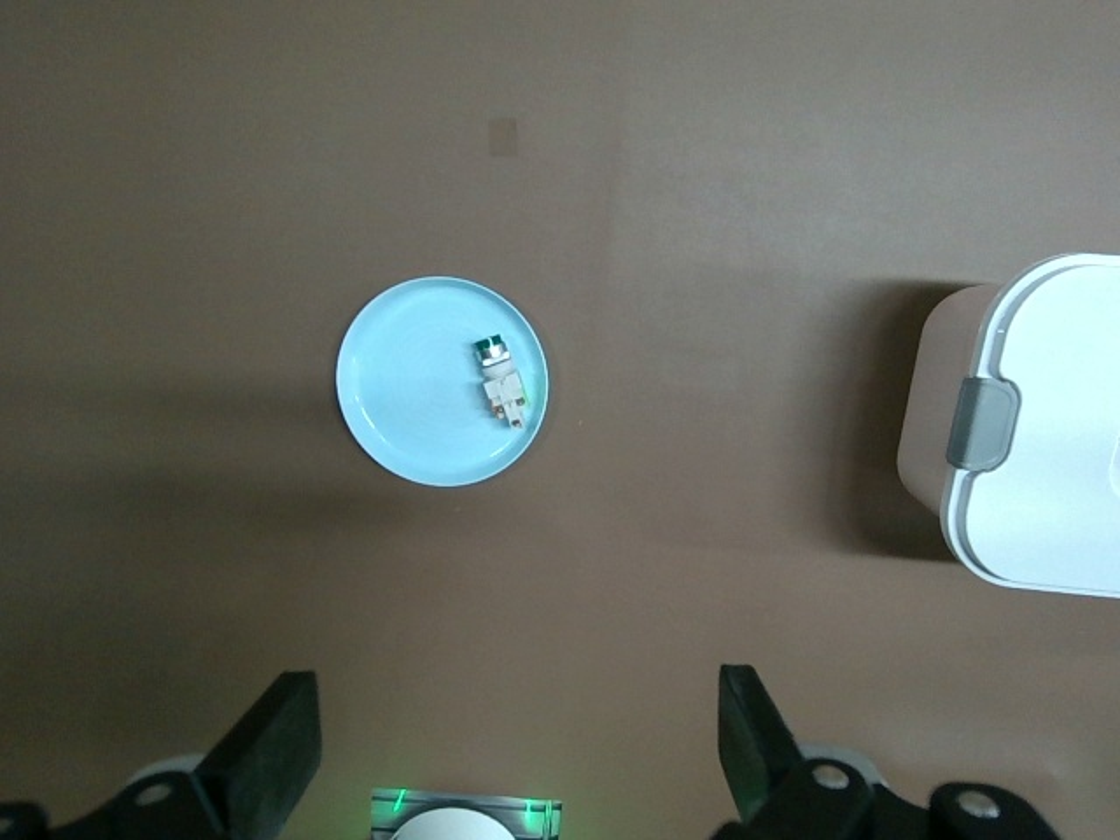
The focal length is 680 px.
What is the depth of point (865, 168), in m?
0.567
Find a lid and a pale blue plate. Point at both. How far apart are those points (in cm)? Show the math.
Lid: pixel (1033, 490), depth ≈ 47.1 cm
Pale blue plate: pixel (413, 403), depth ≈ 60.5 cm
Gap in the image plane ≈ 46.8 cm
Depth gap = 60.5 - 47.1 = 13.4 cm
Total distance = √(gap in the image plane² + depth gap²) = √(46.8² + 13.4²) = 48.7 cm
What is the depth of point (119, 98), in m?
0.553
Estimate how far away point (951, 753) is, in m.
0.687
